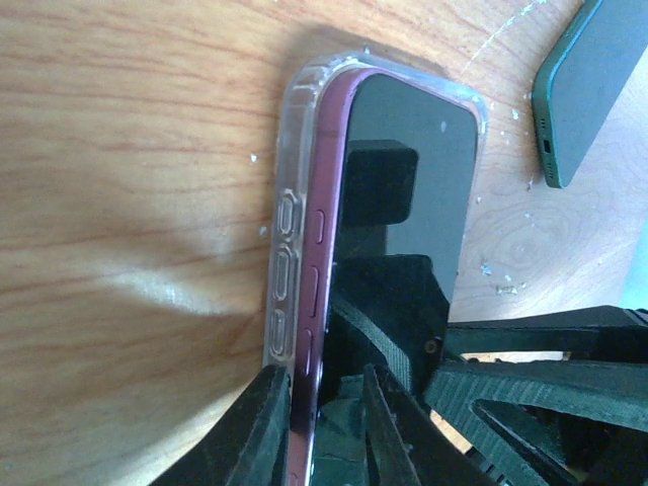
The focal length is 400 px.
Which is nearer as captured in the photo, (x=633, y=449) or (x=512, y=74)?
(x=633, y=449)

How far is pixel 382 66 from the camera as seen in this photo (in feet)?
0.313

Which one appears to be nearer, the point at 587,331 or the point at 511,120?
the point at 587,331

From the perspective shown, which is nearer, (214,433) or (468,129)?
(214,433)

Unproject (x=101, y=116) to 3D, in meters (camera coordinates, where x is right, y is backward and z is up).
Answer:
(-0.035, -0.063, 0.020)

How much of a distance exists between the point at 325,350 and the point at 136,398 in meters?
0.040

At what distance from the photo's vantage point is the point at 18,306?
0.202ft

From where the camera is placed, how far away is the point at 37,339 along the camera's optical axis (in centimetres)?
6.4

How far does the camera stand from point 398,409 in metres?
0.068

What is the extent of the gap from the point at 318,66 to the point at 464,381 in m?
0.102

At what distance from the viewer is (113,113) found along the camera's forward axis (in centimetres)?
6.4

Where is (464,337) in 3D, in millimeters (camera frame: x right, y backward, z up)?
(55, -152, -36)

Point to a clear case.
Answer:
(286, 203)

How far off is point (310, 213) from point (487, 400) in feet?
0.313

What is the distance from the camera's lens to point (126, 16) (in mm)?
62

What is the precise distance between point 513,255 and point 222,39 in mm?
192

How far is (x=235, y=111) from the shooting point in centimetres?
7.9

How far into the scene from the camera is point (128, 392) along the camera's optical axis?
0.256 feet
